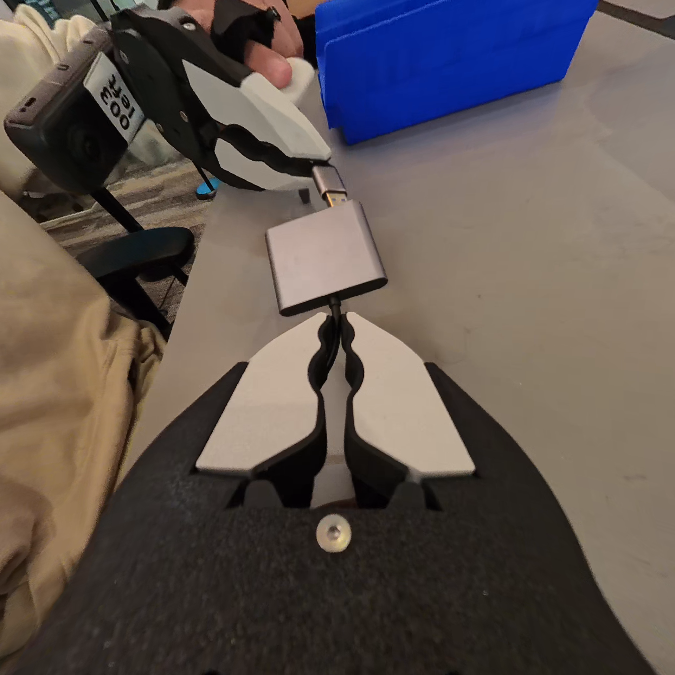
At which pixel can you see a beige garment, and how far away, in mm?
(55, 365), 319 mm

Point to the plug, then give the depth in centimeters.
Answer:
[328,180], 16.5 centimeters

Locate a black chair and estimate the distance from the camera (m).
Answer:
(139, 252), 0.430 m

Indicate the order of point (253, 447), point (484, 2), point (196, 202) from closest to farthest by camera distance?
point (253, 447)
point (484, 2)
point (196, 202)

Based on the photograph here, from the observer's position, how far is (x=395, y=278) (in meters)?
0.236

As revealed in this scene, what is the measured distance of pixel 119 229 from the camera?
2051mm

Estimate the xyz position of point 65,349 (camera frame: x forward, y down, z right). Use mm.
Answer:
(336, 15, -323)

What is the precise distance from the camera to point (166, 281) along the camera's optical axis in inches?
63.15

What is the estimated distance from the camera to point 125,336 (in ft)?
1.247

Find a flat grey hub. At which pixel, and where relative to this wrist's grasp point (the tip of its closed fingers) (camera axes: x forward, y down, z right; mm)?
(325, 255), offset (5, -33, -6)

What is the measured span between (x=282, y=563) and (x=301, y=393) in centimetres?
4.2

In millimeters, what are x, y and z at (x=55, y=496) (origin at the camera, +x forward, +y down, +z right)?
(276, 156, -275)

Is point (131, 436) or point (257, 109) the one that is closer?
point (257, 109)

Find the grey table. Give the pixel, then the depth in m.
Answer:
[511,292], 0.204 m

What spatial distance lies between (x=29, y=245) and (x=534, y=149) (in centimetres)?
55.1

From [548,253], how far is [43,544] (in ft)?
1.599

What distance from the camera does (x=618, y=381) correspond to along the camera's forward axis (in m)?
0.158

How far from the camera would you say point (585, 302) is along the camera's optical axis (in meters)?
0.186

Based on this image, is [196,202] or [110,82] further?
[196,202]

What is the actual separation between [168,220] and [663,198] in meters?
2.373

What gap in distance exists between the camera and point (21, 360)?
29.9cm

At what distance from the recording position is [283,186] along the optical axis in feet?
0.636

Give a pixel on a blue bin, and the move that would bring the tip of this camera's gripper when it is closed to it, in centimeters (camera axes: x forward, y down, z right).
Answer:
(438, 62), offset (16.5, -29.0, 11.1)
